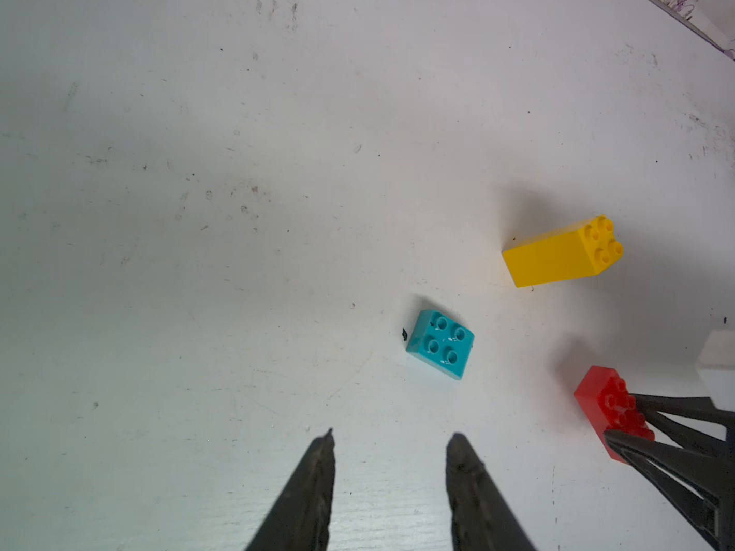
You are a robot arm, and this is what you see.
Question: if the hand moves 10 cm straight ahead, does it still fall short of the yellow block
Answer: yep

Question: By how much, and which way, is the yellow block off to the side of the gripper? Reply in plain English.
Answer: The lateral move that lines the hand up with the yellow block is 12.8 cm to the right.

